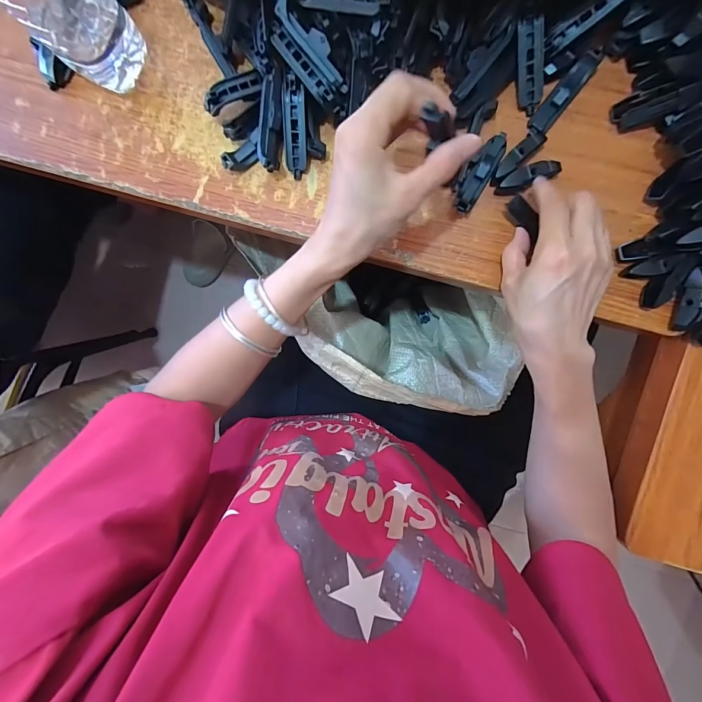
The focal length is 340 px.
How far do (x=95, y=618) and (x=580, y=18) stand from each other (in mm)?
480

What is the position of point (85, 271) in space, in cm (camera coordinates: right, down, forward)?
(-68.2, -20.5, 87.0)

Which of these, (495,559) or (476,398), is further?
(476,398)

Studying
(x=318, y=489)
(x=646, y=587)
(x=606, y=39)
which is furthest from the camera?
(x=646, y=587)

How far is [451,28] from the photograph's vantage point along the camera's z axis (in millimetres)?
265

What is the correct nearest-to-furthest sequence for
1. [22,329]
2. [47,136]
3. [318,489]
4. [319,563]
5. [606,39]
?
[319,563] < [318,489] < [606,39] < [47,136] < [22,329]

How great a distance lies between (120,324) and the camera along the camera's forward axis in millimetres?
1008

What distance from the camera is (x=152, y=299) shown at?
3.003 feet

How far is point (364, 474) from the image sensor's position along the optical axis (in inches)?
10.28

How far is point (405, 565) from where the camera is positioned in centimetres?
20.1

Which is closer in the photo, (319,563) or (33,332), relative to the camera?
(319,563)

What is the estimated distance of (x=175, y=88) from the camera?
308 millimetres

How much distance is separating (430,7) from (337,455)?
349 mm

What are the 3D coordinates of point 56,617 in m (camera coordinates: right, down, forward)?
(-0.111, 0.100, 0.128)

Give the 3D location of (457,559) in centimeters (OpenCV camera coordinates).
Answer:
(6.6, 12.9, 20.9)

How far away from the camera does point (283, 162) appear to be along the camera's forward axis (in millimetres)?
302

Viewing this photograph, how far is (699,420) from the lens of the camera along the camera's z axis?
305mm

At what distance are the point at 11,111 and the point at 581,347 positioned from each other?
53.7 centimetres

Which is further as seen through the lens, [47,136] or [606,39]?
[47,136]

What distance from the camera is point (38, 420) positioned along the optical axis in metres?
0.549

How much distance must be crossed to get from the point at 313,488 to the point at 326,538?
3.3cm

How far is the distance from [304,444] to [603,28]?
41.0 cm

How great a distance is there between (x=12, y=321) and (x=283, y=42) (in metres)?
0.532
